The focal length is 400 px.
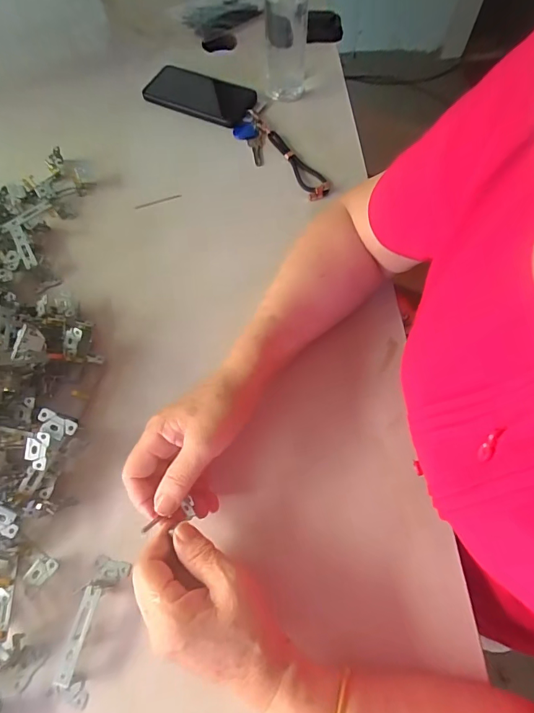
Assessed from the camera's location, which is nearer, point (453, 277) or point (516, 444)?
point (516, 444)

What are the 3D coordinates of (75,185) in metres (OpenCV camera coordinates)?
(-0.258, -0.230, 0.533)

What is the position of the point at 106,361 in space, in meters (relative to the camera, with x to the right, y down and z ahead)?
(-0.172, 0.005, 0.426)

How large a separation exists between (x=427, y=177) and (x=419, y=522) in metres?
0.296

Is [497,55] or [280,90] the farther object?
[497,55]

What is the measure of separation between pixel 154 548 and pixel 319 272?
0.281 metres

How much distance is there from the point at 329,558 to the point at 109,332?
0.323 metres

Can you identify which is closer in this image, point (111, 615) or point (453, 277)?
point (453, 277)

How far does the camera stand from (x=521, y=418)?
23.3 centimetres

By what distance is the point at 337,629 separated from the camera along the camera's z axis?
0.327 metres

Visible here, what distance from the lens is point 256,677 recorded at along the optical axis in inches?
10.31

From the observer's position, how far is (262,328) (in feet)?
1.195

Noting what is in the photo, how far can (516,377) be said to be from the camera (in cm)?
24.1

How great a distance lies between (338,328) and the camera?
0.425 metres

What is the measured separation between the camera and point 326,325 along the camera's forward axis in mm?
417

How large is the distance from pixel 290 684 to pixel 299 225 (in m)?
0.471

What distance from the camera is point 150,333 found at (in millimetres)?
453

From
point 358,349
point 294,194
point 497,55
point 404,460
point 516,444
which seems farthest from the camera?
point 497,55

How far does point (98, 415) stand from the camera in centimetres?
40.8

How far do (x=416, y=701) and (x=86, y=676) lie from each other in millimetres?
259

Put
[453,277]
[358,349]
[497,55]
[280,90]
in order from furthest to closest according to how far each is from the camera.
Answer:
[497,55], [280,90], [358,349], [453,277]

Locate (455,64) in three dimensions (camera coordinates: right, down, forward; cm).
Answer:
(89.6, -139.1, 188.8)

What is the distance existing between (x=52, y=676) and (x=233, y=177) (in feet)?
1.897
